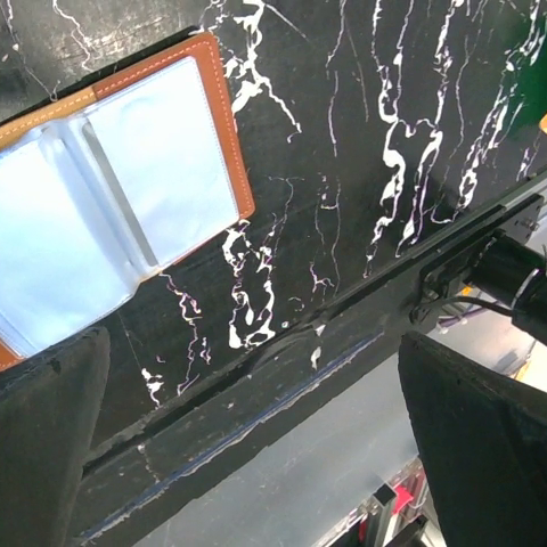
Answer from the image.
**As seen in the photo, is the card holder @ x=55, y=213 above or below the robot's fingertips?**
above

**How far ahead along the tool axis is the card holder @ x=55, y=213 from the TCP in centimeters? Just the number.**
7.1

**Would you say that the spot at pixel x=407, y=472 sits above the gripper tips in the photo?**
no

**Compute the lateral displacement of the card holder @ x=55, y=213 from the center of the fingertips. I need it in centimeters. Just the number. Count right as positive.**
-8.4

